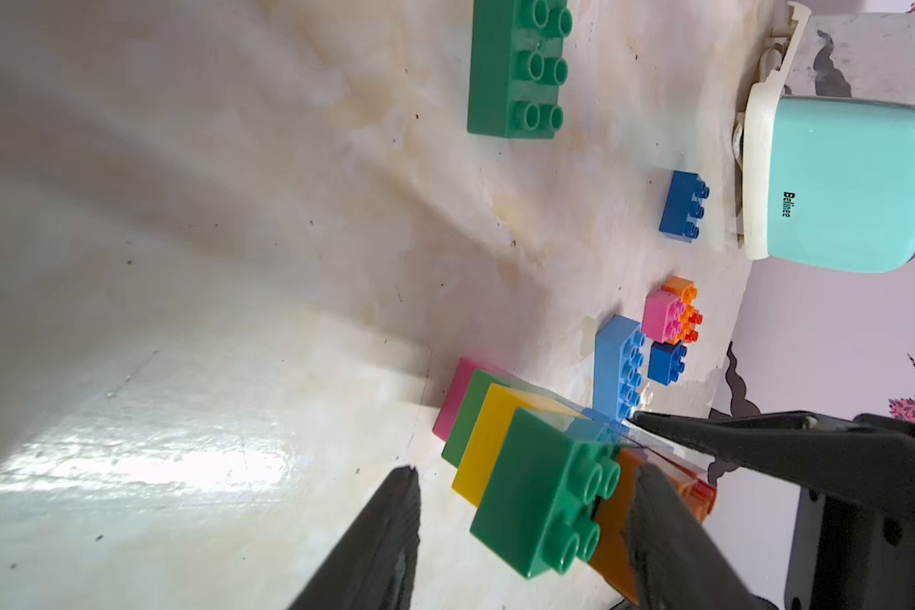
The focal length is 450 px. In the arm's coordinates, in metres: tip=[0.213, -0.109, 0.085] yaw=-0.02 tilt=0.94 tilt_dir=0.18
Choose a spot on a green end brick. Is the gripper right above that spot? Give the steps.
Green end brick: pixel (544, 495)
Spot straight below the gripper: (323, 370)
Offset right in the image: about 0.013 m
Offset up in the image: about -0.012 m
Image right, in the arm's axes = (cos(yaw), sin(yaw)) = (cos(-0.02), sin(-0.02)) = (1.000, -0.020)
Image up, in the arm's axes = (-sin(yaw), cos(yaw)) = (0.020, 1.000)
Move = offset right * image right + offset up * image up = 0.013 * (1.000, -0.020) + (-0.012) * (0.020, 1.000) = (0.013, -0.012) m
Goal = tip + move = (0.213, -0.109) + (0.013, -0.012) = (0.226, -0.121) m
Length of the move = sqrt(0.013^2 + (-0.012)^2) = 0.018 m
Lined up (within 0.02 m)? 0.018 < 0.02, so yes
